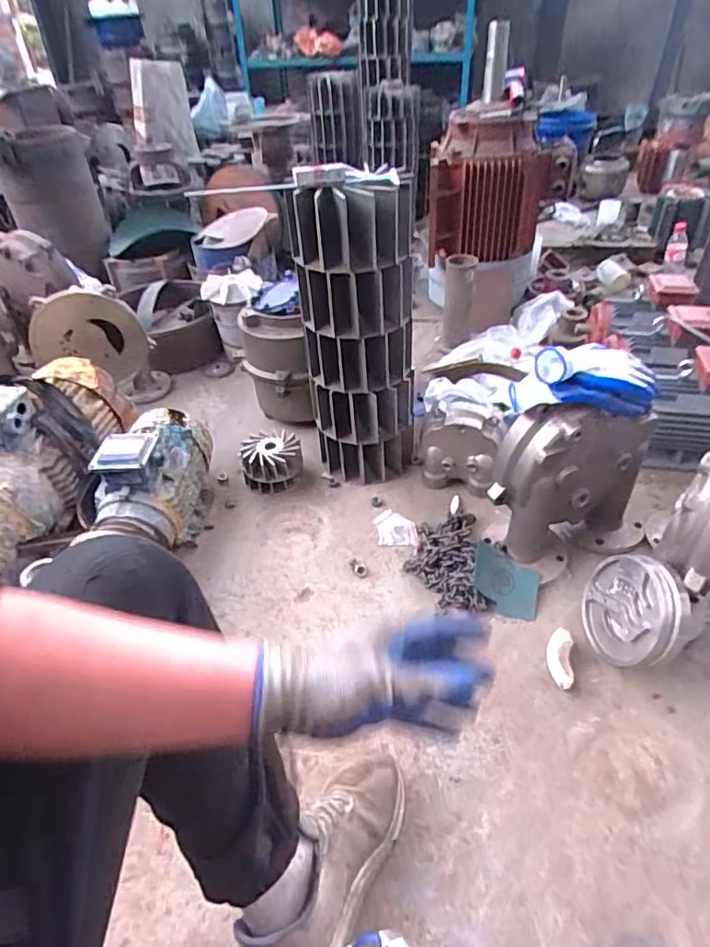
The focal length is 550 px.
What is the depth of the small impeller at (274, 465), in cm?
129.0
